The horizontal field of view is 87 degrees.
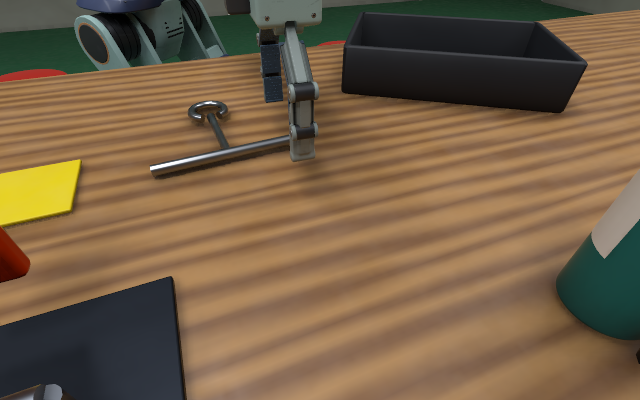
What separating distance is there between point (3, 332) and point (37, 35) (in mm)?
4599

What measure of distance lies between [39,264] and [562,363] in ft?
1.410

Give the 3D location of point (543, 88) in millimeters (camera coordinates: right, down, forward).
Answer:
(342, -171, 513)

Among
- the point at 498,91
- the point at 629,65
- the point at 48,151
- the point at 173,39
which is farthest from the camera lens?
the point at 173,39

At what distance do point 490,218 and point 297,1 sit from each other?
0.281 m

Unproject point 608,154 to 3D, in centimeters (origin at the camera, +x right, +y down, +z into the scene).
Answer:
(38.5, -6.1, 44.7)

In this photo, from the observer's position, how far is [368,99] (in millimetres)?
568

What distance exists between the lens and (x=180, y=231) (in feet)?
1.084

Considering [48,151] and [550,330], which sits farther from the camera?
[48,151]

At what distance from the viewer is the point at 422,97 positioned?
558 mm

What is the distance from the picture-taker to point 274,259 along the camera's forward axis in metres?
0.305

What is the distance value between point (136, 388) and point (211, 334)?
0.055 m

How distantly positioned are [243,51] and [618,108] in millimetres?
3158

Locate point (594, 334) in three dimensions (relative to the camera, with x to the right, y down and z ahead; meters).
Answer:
(0.209, 0.102, 0.255)

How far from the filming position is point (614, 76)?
0.664m

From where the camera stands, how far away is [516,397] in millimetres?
221

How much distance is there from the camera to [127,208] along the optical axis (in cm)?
35.5

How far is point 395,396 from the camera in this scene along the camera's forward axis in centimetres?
22.0

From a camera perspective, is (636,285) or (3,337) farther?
(3,337)

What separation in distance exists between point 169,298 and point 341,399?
0.151 meters

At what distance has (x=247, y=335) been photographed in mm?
251

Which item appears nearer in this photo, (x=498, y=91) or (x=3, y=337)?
(x=3, y=337)

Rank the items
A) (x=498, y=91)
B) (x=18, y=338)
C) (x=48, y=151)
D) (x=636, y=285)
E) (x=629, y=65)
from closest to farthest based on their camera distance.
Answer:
(x=636, y=285) → (x=18, y=338) → (x=48, y=151) → (x=498, y=91) → (x=629, y=65)
